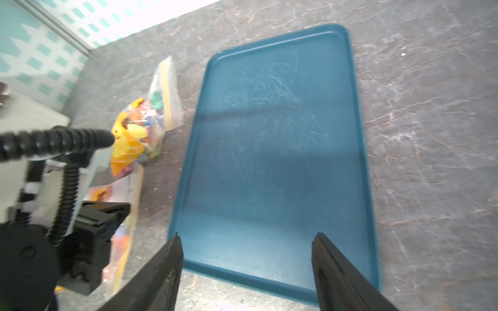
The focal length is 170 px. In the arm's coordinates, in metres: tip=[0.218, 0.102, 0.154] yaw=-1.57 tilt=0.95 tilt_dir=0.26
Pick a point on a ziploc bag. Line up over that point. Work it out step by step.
Ziploc bag: at (151, 117)
Going straight down, the gripper lands at: (284, 244)
Gap right in the picture: about -0.221 m
Gap up in the picture: about 0.193 m
Picture right, in the arm's axes = (cos(yaw), sin(yaw)) = (cos(-1.57), sin(-1.57)) = (0.001, -1.000)
Picture up, in the arm's axes = (-sin(yaw), cos(yaw)) = (1.000, 0.001)
Move = gap right * picture right + gap up * picture up = -0.221 * (0.001, -1.000) + 0.193 * (1.000, 0.001) = (0.193, 0.221) m
Goal = tip + move = (0.218, 0.102) + (0.193, 0.221) = (0.411, 0.323) m
Distance to move = sqrt(0.193^2 + 0.221^2) = 0.293 m
Lined up before moving (within 0.02 m)? 0.293 >= 0.02, so no
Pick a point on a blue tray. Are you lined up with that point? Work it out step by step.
Blue tray: at (275, 184)
Going straight down, the gripper lands at: (284, 244)
Gap right in the picture: about -0.006 m
Gap up in the picture: about 0.071 m
Picture right, in the arm's axes = (cos(yaw), sin(yaw)) = (cos(-1.57), sin(-1.57)) = (0.001, -1.000)
Picture up, in the arm's axes = (-sin(yaw), cos(yaw)) = (1.000, 0.001)
Move = gap right * picture right + gap up * picture up = -0.006 * (0.001, -1.000) + 0.071 * (1.000, 0.001) = (0.071, 0.006) m
Goal = tip + move = (0.218, 0.102) + (0.071, 0.006) = (0.289, 0.108) m
Distance to move = sqrt(0.071^2 + 0.006^2) = 0.071 m
Lined up (within 0.02 m)? 0.071 >= 0.02, so no
